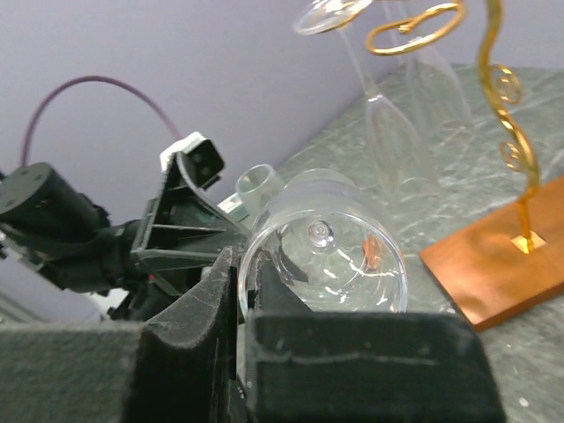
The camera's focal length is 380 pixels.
- Guess how far pixel (x=4, y=114) is from the lens. Tell me briefly.
- 61.2 centimetres, roughly.
- Identify the one closer to the camera: pixel (x=192, y=169) or pixel (x=212, y=99). Tell me briefly.
- I'd say pixel (x=192, y=169).
- Give me the range from the camera to pixel (x=348, y=80). Tell me briefly.
- 89.8 centimetres from the camera.
- Measure how far pixel (x=389, y=35) and pixel (x=347, y=322) are from each other. Tell me briefly.
- My estimate is 100.6 centimetres.
- Does pixel (x=347, y=322) or pixel (x=211, y=145) sit farther from the camera? Tell me briefly.
- Pixel (x=211, y=145) is more distant.
- What depth does the camera see pixel (x=389, y=35) at? Tell me briefly.
- 91.1 centimetres or so.
